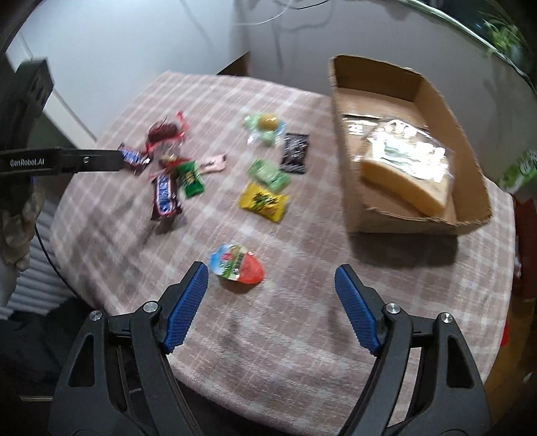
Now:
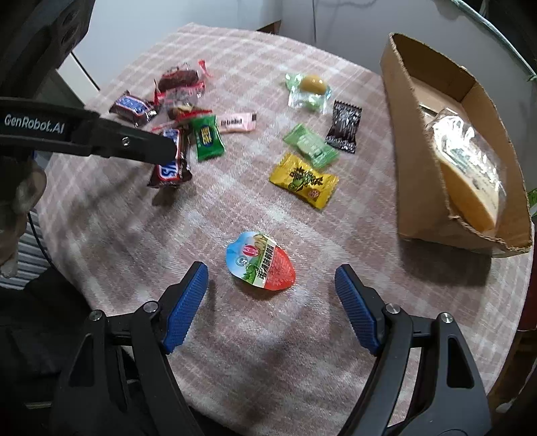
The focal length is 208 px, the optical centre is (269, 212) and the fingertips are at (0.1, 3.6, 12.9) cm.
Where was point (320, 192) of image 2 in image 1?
[275, 209]
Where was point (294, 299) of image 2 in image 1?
[265, 290]
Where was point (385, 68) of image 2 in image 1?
[332, 90]
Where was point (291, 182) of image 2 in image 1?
[254, 205]
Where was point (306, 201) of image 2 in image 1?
[267, 217]
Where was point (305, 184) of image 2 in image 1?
[264, 204]
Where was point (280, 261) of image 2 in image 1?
[250, 262]
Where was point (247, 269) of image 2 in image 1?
[225, 268]
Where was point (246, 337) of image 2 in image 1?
[233, 324]
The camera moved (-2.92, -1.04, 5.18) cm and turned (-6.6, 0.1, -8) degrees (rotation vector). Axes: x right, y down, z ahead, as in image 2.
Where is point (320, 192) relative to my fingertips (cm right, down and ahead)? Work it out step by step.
Same point in image 1: (275, 209)
Lens distortion: small
With the camera's turn undone = (275, 209) rotated by (6.6, -0.1, 8) degrees = (277, 186)
Shift in x = 277 - 320 = -43 px
Pixels from centre = 277 - 269 = 8 px
Depth = (focal length * move right - pixels from centre * move ahead) / shift = (208 * (-2.92) - 8 * 5.18) / (-43) = (-607.36 - 41.44) / (-43) = -648.8 / (-43) = 15.1 cm
Right of the camera = (x - centre x) * depth / focal length = (320 - 269) * 15.1 / 208 = 3.7 cm
Down from the camera = (y - centre y) * depth / focal length = (192 - 212) * 15.1 / 208 = -1.5 cm
From the fingertips = (right, down, depth) - fingertips = (3.7, -1.5, 15.1) - (0.1, 3.6, 12.9) = (3.6, -5.1, 2.2) cm
Between the fingers? no
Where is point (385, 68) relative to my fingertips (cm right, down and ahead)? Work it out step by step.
Same point in image 1: (332, 90)
Lens distortion: too large to triangulate
Depth by eye ≈ 17.8 cm
Right of the camera ≈ 14.1 cm
Down from the camera ≈ -17.6 cm
From the fingertips = (right, down, depth) - fingertips = (14.1, -17.6, 17.8) - (0.1, 3.6, 12.9) = (14.0, -21.2, 4.9) cm
Between the fingers? no
